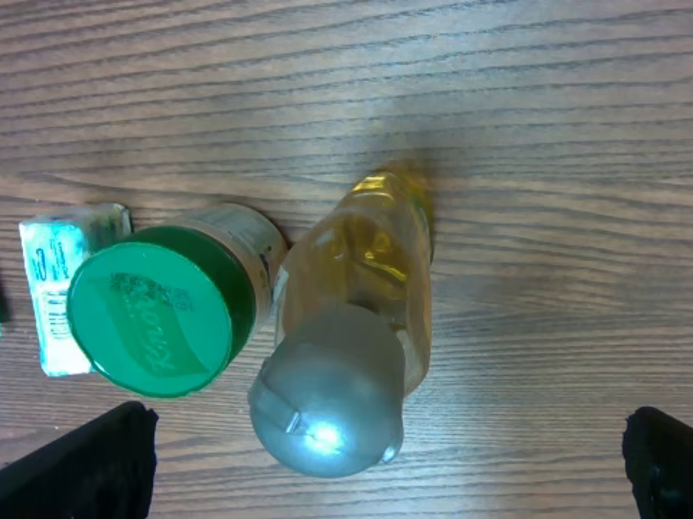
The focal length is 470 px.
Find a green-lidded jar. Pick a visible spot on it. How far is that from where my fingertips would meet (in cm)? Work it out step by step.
Where the fingertips would meet: pixel (400, 428), depth ~ 9.5 cm
Green-lidded jar: pixel (172, 290), depth ~ 17.3 cm
Ahead = object depth - fingertip depth = 17.3 - 9.5 = 7.8 cm
Right of the fingertips ~ -8.5 cm
Down from the fingertips ~ -2.2 cm
Total distance = sqrt(ahead**2 + right**2 + down**2) = sqrt(7.8**2 + (-8.5)**2 + (-2.2)**2) = 11.7 cm
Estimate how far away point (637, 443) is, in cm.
9.1
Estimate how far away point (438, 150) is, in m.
0.23
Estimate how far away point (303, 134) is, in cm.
23.5
